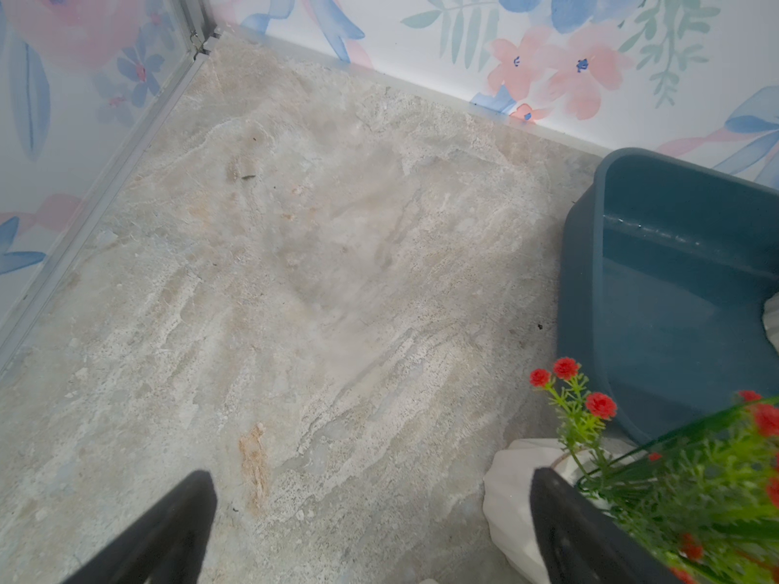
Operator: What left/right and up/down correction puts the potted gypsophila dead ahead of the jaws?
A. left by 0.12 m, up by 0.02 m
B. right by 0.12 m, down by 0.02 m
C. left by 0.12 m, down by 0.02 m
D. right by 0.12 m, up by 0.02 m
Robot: B.
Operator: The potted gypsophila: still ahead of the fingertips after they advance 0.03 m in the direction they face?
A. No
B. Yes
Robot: A.
